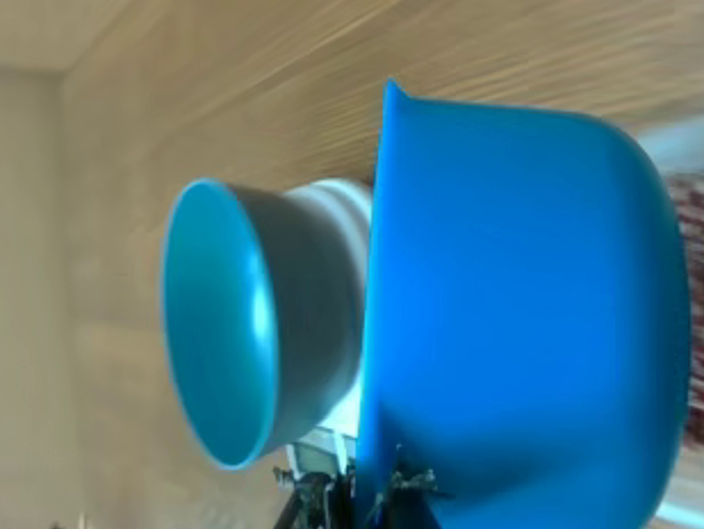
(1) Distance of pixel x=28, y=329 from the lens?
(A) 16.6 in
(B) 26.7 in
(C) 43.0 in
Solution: (C) 43.0 in
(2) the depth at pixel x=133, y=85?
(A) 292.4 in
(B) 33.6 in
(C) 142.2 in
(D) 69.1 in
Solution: (B) 33.6 in
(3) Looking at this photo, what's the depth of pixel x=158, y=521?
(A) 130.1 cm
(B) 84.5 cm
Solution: (B) 84.5 cm
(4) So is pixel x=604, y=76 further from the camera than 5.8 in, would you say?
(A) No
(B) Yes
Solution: (B) Yes
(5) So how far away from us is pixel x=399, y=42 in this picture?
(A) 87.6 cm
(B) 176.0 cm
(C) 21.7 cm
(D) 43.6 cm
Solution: (D) 43.6 cm
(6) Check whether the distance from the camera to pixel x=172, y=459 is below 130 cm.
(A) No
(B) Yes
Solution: (B) Yes
